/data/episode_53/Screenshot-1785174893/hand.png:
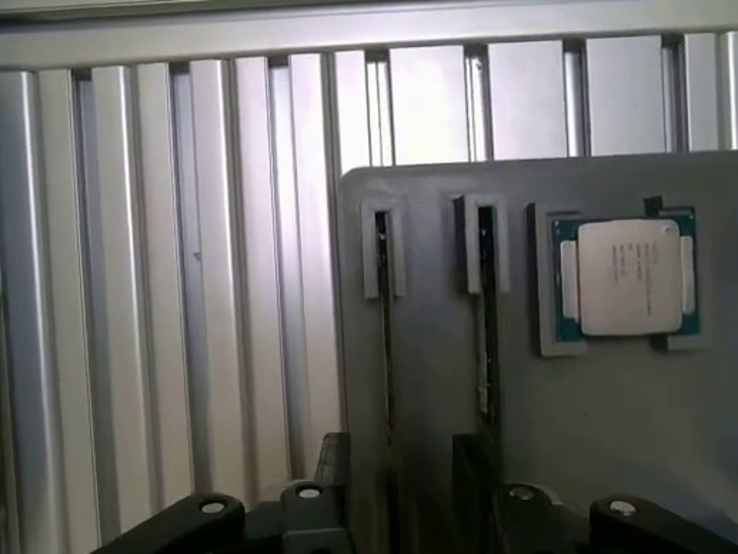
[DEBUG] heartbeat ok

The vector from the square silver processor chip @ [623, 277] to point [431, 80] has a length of 11 cm.
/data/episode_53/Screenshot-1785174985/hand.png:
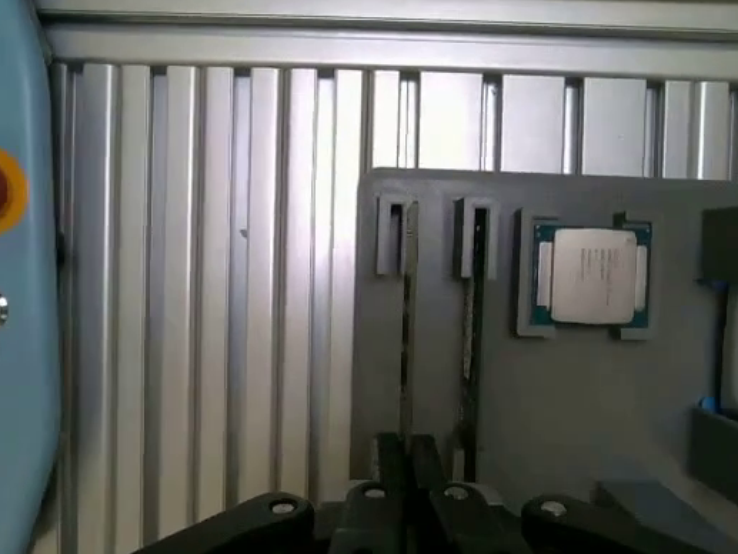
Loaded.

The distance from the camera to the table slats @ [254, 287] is 27 cm.
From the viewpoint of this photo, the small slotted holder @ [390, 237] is 25 cm away.
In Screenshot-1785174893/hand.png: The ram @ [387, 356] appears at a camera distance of 22 cm.
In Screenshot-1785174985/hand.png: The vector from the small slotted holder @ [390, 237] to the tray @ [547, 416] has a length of 11 cm.
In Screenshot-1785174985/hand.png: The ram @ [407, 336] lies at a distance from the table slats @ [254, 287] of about 8 cm.
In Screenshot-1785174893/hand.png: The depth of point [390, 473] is 22 cm.
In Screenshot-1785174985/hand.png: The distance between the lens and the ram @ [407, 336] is 27 cm.
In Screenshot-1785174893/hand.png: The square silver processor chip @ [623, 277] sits 21 cm from the camera.
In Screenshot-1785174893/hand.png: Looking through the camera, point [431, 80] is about 22 cm away.
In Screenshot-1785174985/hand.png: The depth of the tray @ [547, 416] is 27 cm.
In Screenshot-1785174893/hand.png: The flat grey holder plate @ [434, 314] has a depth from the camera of 22 cm.
